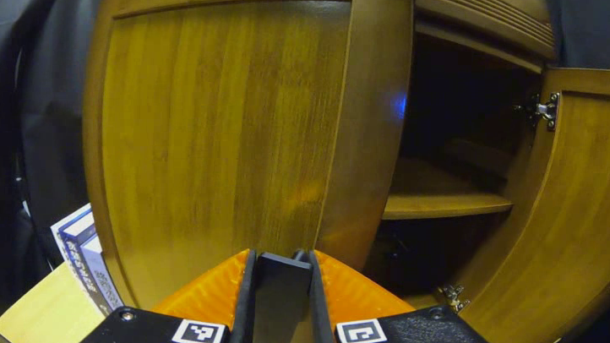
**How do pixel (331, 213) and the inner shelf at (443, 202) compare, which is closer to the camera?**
Pixel (331, 213)

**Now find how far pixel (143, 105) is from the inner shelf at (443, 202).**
344 mm

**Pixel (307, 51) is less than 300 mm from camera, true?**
Yes

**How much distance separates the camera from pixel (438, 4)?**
182 mm

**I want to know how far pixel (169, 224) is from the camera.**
203 mm

